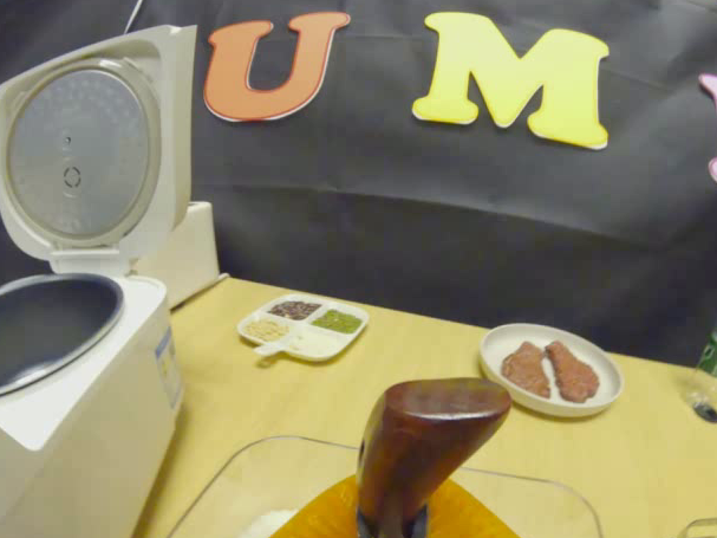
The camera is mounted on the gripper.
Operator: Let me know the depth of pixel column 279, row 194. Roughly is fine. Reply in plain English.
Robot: The camera sees pixel column 279, row 194 at a depth of 74 centimeters.
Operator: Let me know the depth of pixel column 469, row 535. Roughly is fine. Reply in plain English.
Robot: The camera sees pixel column 469, row 535 at a depth of 8 centimeters.
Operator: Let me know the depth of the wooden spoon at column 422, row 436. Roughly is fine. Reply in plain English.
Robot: The camera sees the wooden spoon at column 422, row 436 at a depth of 7 centimeters.
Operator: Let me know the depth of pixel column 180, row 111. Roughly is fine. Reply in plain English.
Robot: The camera sees pixel column 180, row 111 at a depth of 23 centimeters.
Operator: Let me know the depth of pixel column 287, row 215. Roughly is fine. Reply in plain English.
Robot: The camera sees pixel column 287, row 215 at a depth of 74 centimeters.
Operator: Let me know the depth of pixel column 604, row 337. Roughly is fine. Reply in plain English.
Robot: The camera sees pixel column 604, row 337 at a depth of 61 centimeters.
